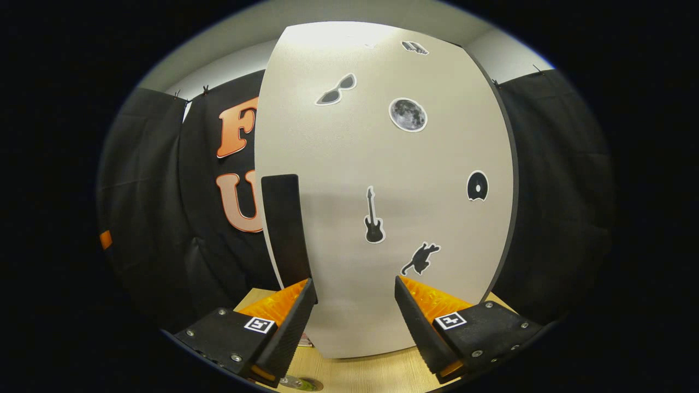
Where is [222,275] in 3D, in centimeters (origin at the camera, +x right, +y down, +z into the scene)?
(-47.0, 31.3, 45.5)

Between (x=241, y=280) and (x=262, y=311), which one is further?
(x=241, y=280)

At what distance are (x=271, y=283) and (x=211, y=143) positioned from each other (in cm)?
59.8

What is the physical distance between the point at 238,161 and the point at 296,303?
522 millimetres

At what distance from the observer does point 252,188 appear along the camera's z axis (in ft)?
1.540

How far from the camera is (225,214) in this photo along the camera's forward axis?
46.6 cm

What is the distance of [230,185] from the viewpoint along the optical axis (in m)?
0.458

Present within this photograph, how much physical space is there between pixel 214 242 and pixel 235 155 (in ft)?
1.141

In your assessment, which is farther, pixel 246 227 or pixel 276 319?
pixel 246 227

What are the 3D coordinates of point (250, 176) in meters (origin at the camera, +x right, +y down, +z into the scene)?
(-0.303, -0.085, 0.465)

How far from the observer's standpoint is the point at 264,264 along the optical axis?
1.628 feet

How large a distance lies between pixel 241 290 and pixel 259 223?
0.334 meters

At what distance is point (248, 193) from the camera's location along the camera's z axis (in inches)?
18.45

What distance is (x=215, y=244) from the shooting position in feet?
1.512

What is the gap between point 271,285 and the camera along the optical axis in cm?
50.4

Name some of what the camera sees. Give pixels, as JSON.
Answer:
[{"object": "beige sticker-covered cabinet door", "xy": [382, 207]}, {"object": "black bar handle", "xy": [284, 228]}]

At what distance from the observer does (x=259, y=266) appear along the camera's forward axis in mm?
493
